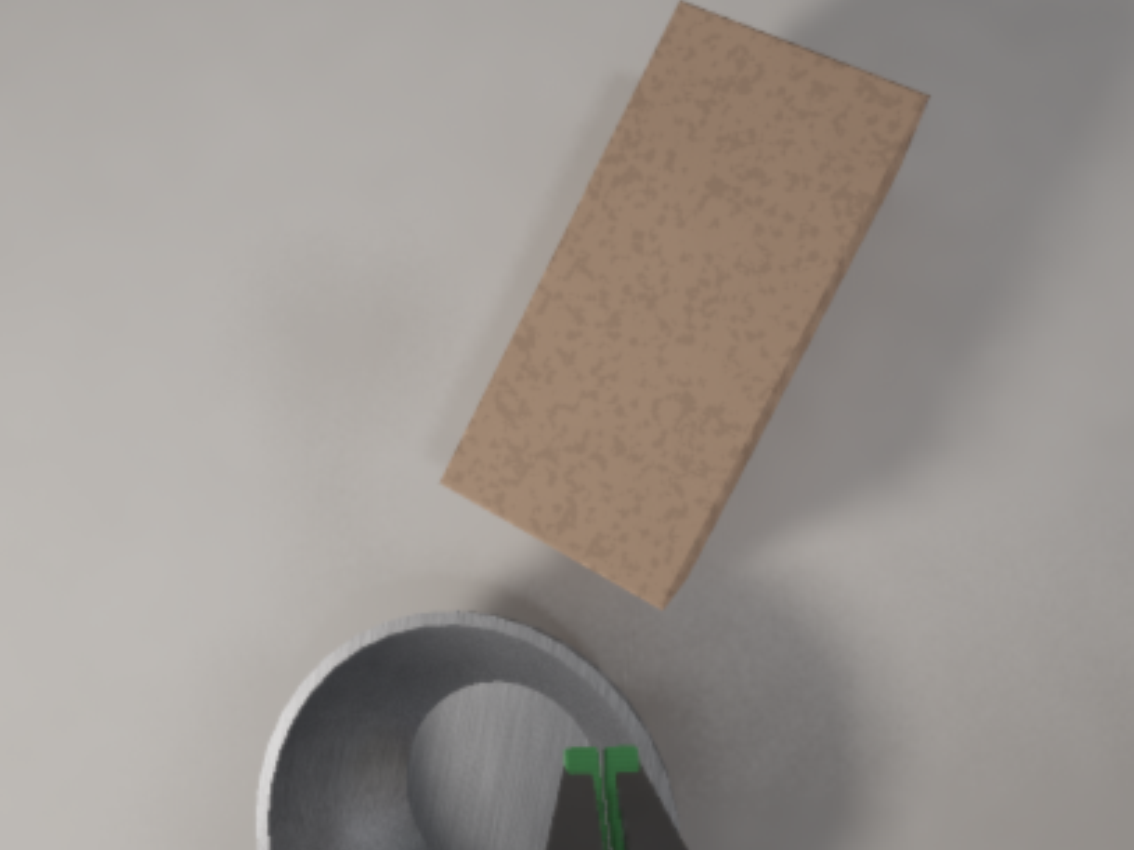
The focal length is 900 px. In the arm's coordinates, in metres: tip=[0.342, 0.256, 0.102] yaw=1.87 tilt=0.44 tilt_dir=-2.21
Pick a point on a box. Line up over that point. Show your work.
Box: pixel (684, 296)
Going straight down, the gripper lands at: (667, 649)
Gap right in the image ≈ 0.011 m
Gap up in the image ≈ 0.080 m
Image right, in the arm's axes = (cos(yaw), sin(yaw)) = (cos(1.87), sin(1.87)) = (-0.295, 0.956)
Image up, in the arm's axes = (-sin(yaw), cos(yaw)) = (-0.956, -0.295)
Move = gap right * image right + gap up * image up = 0.011 * (-0.295, 0.956) + 0.080 * (-0.956, -0.295) = (-0.080, -0.013) m
Goal = tip + move = (0.342, 0.256) + (-0.080, -0.013) = (0.262, 0.243) m
Distance to move = sqrt((-0.080)^2 + (-0.013)^2) = 0.081 m
Already lined up (within 0.02 m)? 0.081 >= 0.02, so no
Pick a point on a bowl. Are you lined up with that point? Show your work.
Bowl: pixel (430, 817)
Going straight down, the gripper lands at: (667, 649)
Gap right in the image ≈ -0.063 m
Gap up in the image ≈ -0.044 m
Image right, in the arm's axes = (cos(yaw), sin(yaw)) = (cos(1.87), sin(1.87)) = (-0.295, 0.956)
Image up, in the arm's axes = (-sin(yaw), cos(yaw)) = (-0.956, -0.295)
Move = gap right * image right + gap up * image up = -0.063 * (-0.295, 0.956) + (-0.044) * (-0.956, -0.295) = (0.061, -0.047) m
Goal = tip + move = (0.342, 0.256) + (0.061, -0.047) = (0.403, 0.209) m
Distance to move = sqrt(0.061^2 + (-0.047)^2) = 0.077 m
Lined up (within 0.02 m)? 0.077 >= 0.02, so no
